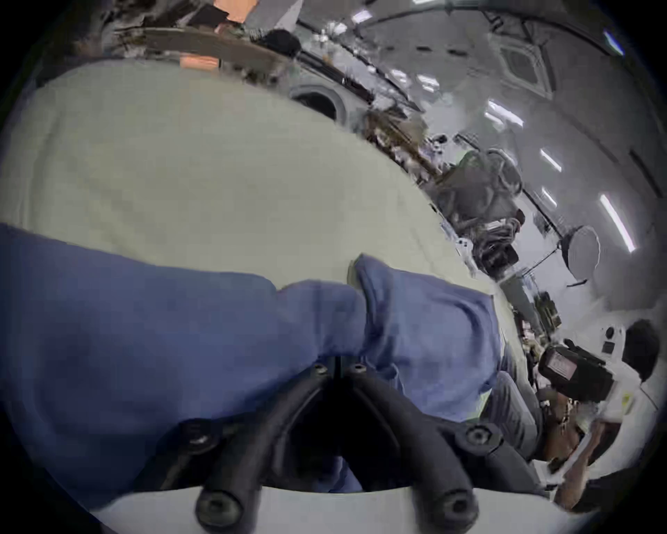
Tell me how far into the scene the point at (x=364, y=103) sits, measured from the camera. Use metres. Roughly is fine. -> 1.0 metres
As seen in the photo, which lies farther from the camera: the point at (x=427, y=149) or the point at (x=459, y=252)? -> the point at (x=427, y=149)
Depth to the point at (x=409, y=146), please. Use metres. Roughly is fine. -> 1.3 metres
